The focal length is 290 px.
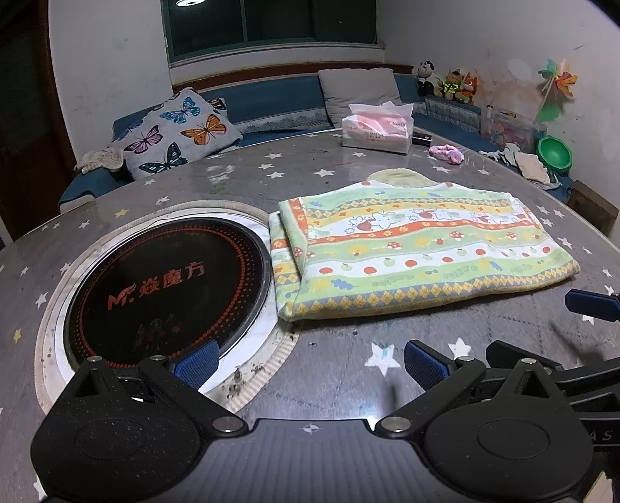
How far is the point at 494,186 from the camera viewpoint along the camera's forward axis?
0.376m

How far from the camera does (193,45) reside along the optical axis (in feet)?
5.617

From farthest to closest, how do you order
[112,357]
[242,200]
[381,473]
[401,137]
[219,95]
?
1. [219,95]
2. [401,137]
3. [242,200]
4. [112,357]
5. [381,473]

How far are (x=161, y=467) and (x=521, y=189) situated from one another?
1.745ft

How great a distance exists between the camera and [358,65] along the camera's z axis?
210.7cm

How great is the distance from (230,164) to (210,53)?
7.050 feet

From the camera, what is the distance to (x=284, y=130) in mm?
1708

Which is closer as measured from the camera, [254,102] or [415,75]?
[254,102]

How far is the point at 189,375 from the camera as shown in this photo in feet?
0.342

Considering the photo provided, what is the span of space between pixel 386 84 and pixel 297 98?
2.171ft

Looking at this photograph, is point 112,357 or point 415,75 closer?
point 112,357

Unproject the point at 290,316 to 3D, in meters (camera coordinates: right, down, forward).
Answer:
(-0.015, 0.031, 0.198)

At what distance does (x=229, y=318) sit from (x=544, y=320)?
27.3cm

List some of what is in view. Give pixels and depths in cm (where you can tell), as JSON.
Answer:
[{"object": "purple scrunchie", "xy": [448, 153], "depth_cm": 43.3}, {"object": "folded patterned garment", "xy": [419, 248], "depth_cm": 24.0}, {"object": "green bowl", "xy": [554, 153]}, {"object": "black round cooktop", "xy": [167, 286], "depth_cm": 25.3}, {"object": "round grey star-print table", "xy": [329, 372], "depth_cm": 18.2}, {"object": "tissue box", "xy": [378, 130], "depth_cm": 45.3}]

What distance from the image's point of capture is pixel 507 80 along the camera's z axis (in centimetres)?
131.7

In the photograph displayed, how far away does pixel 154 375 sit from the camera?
3.09 inches

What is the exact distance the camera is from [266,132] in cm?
166.7

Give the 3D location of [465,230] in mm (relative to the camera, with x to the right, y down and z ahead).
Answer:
(146, -40, 247)
